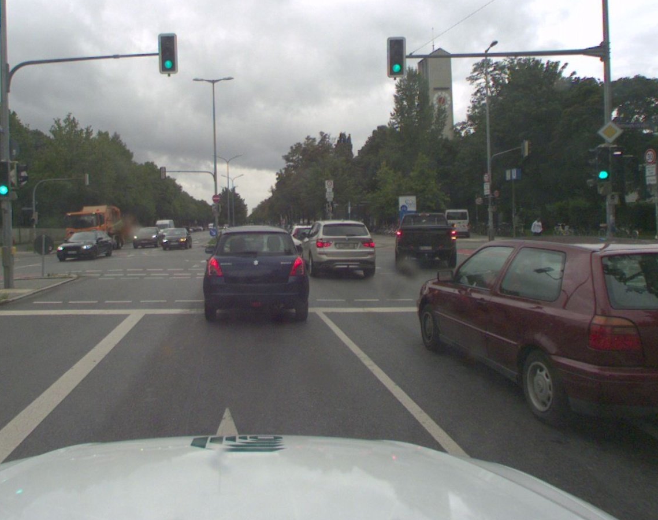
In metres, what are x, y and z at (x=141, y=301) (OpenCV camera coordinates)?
(-3.75, 0.82, 10.64)

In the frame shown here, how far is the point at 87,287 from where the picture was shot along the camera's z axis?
1326 centimetres

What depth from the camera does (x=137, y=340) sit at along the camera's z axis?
7.19 m

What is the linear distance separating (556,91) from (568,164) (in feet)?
22.3

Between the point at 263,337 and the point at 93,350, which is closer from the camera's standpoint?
the point at 93,350

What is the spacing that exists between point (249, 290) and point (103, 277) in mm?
9402

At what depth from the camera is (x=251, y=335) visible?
25.6ft

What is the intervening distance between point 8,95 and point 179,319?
27.4 ft

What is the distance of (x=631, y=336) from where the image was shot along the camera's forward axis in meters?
3.91

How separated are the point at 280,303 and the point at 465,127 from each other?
7978 cm

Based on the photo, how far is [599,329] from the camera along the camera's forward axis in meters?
4.11

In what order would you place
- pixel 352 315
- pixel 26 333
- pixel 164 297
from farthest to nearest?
pixel 164 297
pixel 352 315
pixel 26 333

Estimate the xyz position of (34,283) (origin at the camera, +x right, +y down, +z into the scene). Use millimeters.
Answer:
(-7721, 652, 13579)

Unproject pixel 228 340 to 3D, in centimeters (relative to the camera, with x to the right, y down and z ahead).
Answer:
(-140, 106, 747)

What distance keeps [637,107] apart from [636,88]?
1.49 meters

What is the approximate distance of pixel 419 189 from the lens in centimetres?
4969

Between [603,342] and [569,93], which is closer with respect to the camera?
[603,342]

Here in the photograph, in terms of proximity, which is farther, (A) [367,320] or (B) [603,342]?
(A) [367,320]

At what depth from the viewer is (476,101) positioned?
270ft

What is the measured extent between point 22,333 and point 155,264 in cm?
1418

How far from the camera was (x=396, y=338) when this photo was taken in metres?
7.72

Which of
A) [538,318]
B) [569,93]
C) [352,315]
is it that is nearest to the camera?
[538,318]

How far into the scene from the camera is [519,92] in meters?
51.8
